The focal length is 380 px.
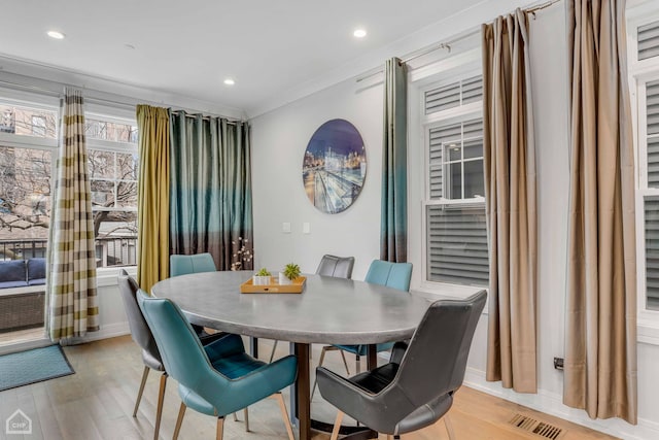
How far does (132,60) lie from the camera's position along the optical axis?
3480mm

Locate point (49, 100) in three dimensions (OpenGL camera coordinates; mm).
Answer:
(-2784, 1189, -3738)

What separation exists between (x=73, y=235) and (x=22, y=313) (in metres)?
0.97

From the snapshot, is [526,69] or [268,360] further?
[268,360]

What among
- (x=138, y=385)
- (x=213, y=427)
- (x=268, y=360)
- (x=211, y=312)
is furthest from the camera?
(x=268, y=360)

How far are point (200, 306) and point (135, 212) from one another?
3.08 meters

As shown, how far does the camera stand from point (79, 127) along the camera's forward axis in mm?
3783

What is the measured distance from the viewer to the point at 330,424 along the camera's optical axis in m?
2.12

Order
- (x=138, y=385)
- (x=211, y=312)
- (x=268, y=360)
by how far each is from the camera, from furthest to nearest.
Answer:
(x=268, y=360) → (x=138, y=385) → (x=211, y=312)

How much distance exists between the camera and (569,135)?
2.22 metres

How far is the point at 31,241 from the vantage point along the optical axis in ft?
12.4

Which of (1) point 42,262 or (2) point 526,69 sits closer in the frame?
(2) point 526,69

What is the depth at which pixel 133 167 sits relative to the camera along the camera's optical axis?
4441 mm

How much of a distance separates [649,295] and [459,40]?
2084mm

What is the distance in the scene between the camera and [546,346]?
2398mm

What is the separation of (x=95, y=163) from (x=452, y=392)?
4.30 meters

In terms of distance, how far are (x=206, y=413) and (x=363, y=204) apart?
7.83 feet

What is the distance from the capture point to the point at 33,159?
3783mm

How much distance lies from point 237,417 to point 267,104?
359 cm

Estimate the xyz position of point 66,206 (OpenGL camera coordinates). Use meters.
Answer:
(-2.57, 0.13, -3.67)

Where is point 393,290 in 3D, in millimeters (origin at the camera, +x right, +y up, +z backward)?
(398, -433, -2320)

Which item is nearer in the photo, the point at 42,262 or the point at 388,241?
the point at 388,241

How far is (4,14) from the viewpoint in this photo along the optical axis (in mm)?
2686
